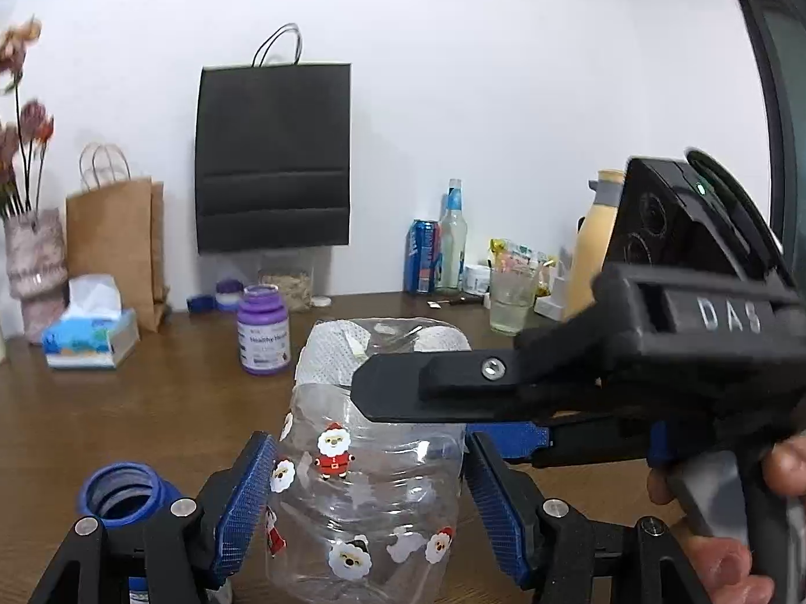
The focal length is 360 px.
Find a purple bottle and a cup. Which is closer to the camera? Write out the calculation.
Purple bottle: pixel (264, 338), depth ≈ 40.1 cm
Cup: pixel (366, 498), depth ≈ 8.7 cm
Depths: 8.7 < 40.1
Closer to the camera: cup
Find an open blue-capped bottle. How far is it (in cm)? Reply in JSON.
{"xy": [124, 498], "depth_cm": 12.2}
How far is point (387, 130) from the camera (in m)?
0.653
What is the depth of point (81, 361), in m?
0.383
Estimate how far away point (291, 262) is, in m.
0.601
